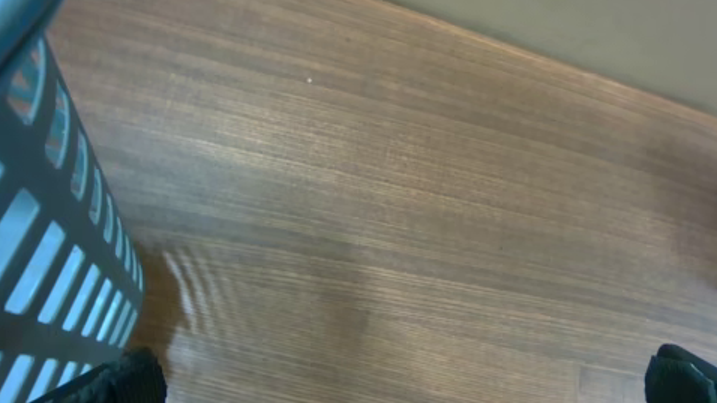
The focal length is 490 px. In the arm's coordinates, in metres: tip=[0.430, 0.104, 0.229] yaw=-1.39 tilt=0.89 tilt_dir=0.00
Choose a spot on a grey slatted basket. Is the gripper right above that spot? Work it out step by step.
Grey slatted basket: at (35, 271)
Spot straight below the gripper: (322, 400)
Gap right in the image ≈ -0.098 m
Gap up in the image ≈ 0.030 m
Image right, in the arm's axes = (cos(yaw), sin(yaw)) = (cos(-1.39), sin(-1.39)) = (0.180, -0.984)
Image up, in the arm's axes = (-sin(yaw), cos(yaw)) = (0.984, 0.180)
Move = gap right × image right + gap up × image up = -0.098 × (0.180, -0.984) + 0.030 × (0.984, 0.180) = (0.012, 0.102) m
Target = tip + move = (0.430, 0.104) + (0.012, 0.102) = (0.442, 0.206) m
Length of the move = √(0.012² + 0.102²) = 0.103 m
Lined up (within 0.02 m)? 0.103 ≥ 0.02, so no
